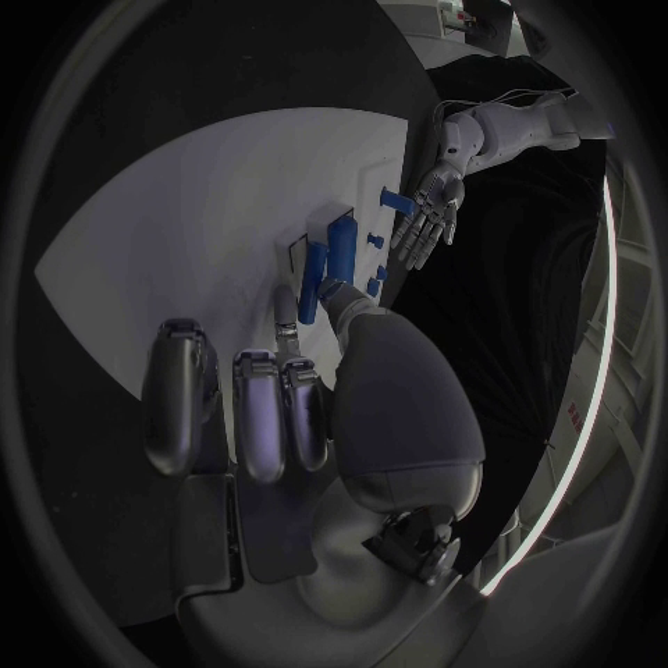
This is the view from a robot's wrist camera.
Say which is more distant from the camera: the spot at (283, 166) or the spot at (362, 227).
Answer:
The spot at (362, 227)
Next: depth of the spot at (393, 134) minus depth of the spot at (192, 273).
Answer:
0.114 m
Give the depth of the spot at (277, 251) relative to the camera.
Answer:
0.135 m
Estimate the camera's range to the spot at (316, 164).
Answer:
0.128 m
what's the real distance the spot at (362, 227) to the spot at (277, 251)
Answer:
0.143 m
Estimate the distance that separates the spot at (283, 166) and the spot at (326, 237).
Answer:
0.059 m
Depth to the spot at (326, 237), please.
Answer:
0.150 m
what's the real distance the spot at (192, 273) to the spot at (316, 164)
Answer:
0.113 m
